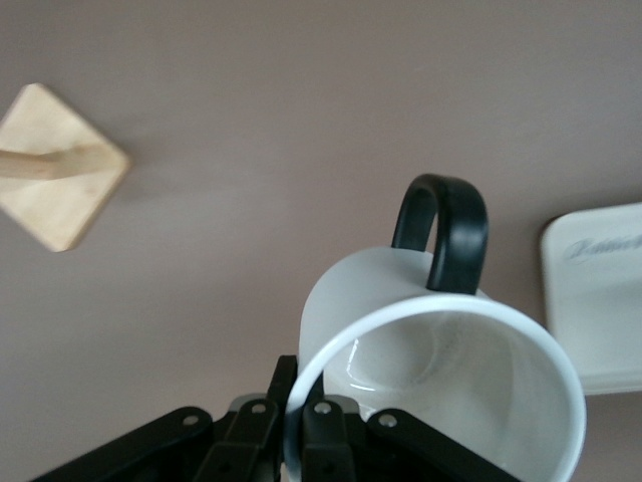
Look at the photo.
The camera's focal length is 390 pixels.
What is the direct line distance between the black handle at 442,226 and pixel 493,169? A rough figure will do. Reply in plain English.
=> Around 39 centimetres.
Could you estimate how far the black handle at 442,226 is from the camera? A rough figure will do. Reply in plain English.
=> Close to 12 centimetres.
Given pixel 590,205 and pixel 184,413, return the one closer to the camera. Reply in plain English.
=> Closer: pixel 184,413
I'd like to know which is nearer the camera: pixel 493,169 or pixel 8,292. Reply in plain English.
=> It looks like pixel 493,169 is nearer.
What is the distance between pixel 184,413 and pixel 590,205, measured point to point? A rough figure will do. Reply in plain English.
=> Around 50 centimetres, point to point.
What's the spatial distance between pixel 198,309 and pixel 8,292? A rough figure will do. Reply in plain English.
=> About 28 centimetres, straight-line.
